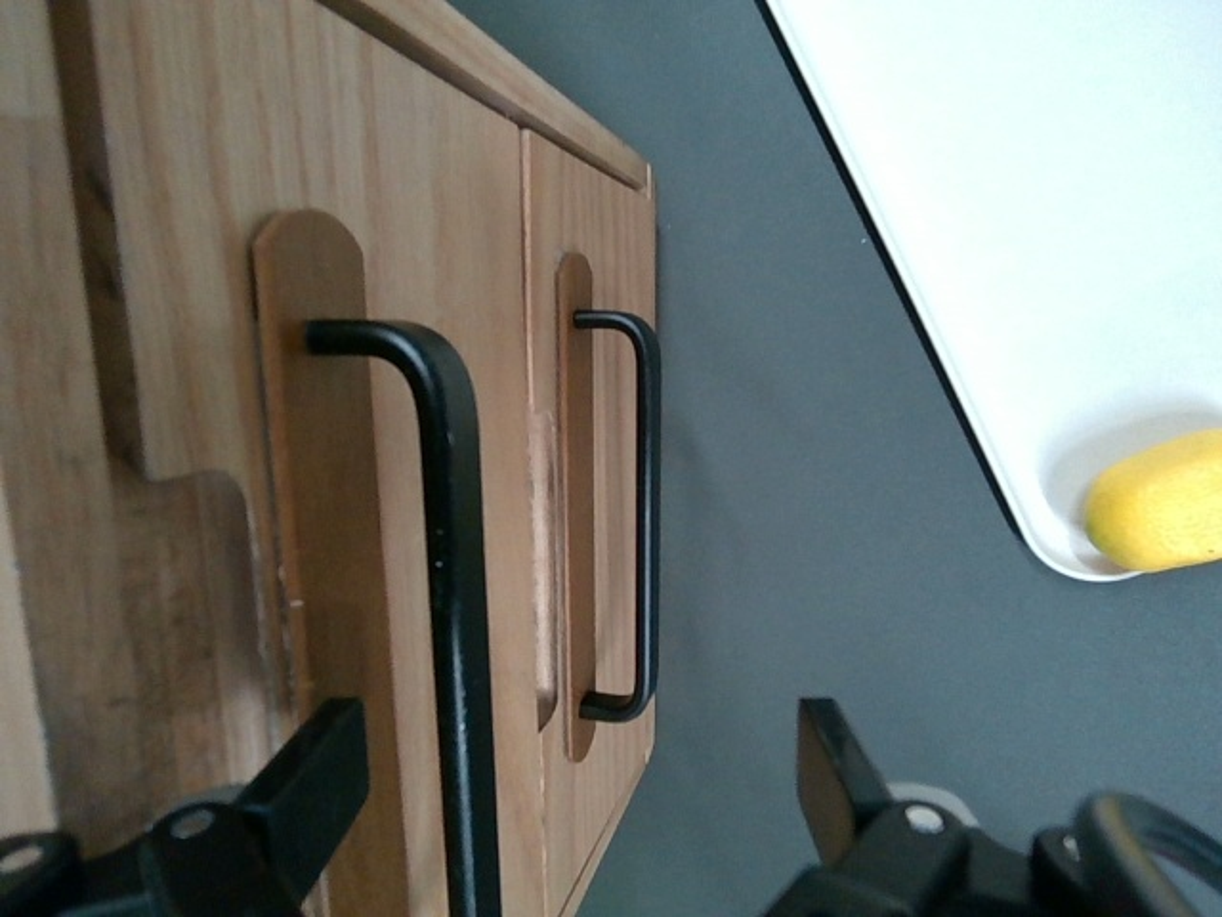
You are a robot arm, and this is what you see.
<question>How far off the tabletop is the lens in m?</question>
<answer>0.400</answer>
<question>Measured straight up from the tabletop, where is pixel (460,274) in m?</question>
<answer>0.211</answer>
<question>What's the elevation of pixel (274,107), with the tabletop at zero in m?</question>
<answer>0.280</answer>
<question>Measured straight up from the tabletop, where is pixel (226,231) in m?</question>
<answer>0.295</answer>
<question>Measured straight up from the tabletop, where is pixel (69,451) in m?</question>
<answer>0.328</answer>
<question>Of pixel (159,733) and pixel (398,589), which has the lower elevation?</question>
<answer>pixel (398,589)</answer>
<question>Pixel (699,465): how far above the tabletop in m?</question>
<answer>0.000</answer>
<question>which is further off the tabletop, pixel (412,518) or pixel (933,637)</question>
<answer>pixel (412,518)</answer>
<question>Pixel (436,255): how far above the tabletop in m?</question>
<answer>0.223</answer>
